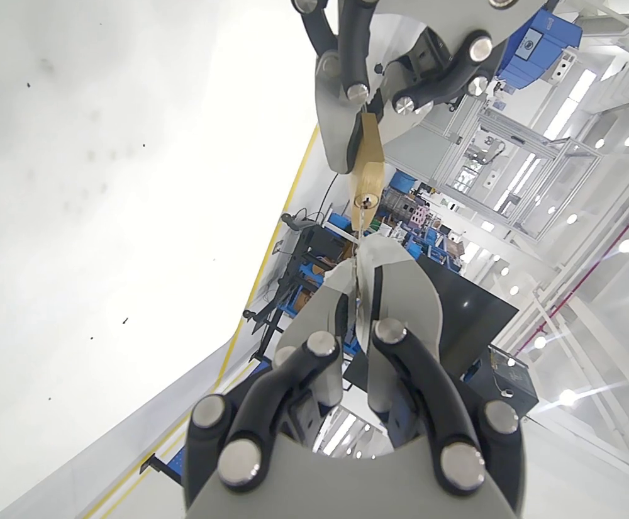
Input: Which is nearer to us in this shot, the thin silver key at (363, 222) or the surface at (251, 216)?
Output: thin silver key at (363, 222)
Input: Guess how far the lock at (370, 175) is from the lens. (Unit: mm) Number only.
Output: 124
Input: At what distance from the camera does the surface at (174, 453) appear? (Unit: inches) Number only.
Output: 105.1
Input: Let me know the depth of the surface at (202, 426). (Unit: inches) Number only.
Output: 2.9
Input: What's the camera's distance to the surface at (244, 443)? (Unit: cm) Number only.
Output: 6.3
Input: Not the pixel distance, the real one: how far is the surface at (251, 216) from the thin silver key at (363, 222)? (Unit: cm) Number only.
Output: 36.5
